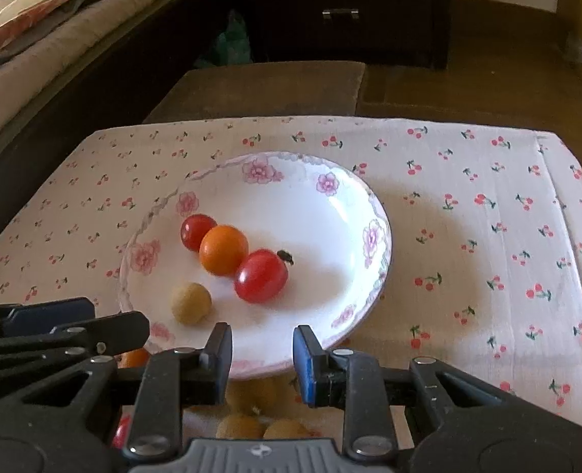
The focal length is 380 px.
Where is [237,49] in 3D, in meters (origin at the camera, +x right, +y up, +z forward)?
(-0.134, 0.493, 0.900)

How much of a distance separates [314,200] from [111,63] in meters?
0.456

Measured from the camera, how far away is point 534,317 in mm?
206

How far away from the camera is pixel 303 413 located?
20.1cm

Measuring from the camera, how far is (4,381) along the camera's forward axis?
7.8 cm

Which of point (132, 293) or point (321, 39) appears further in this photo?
point (321, 39)

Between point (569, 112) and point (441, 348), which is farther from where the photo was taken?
point (569, 112)

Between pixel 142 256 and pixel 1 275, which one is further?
pixel 1 275

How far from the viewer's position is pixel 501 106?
77.9 centimetres

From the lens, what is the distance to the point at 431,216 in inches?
10.83

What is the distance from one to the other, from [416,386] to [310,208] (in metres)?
0.213

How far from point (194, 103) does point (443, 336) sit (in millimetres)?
407

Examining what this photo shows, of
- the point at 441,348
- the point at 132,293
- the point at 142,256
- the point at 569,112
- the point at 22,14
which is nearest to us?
the point at 441,348

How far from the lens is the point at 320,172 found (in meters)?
0.285

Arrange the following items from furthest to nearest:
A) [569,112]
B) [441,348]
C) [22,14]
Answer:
[569,112] → [22,14] → [441,348]

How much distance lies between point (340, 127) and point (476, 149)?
0.426 ft

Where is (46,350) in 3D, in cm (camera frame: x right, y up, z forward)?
(-8.3, -3.9, 10.5)

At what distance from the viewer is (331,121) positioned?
0.357 meters

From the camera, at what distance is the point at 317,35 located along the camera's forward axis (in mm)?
893

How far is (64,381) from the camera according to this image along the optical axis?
72 millimetres

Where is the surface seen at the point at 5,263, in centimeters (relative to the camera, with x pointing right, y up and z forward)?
(-29.8, -2.8, 31.5)

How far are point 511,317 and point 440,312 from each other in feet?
0.164

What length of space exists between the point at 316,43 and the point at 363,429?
3.321 feet
